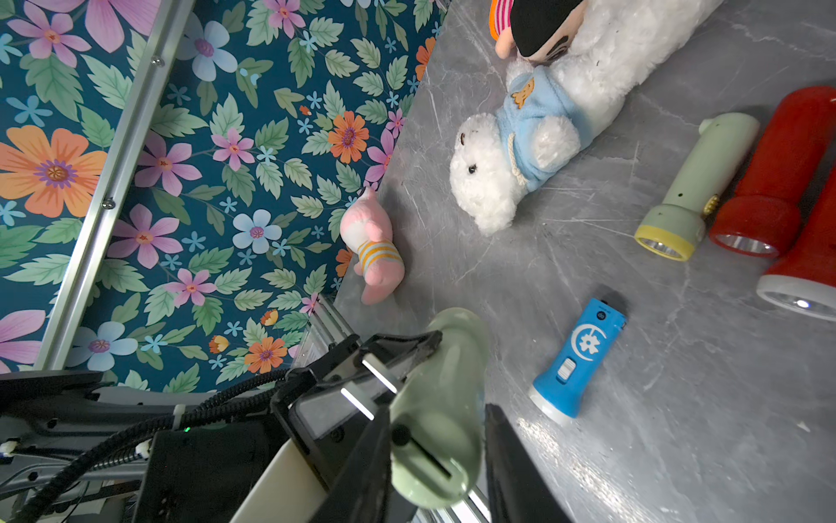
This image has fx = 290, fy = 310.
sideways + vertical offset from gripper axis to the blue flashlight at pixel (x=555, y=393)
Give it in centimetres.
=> right 11.6 cm, then down 14.7 cm
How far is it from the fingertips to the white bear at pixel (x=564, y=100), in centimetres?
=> approximately 30.0 cm
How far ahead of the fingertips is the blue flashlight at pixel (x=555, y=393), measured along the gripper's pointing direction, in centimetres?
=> approximately 13.4 cm
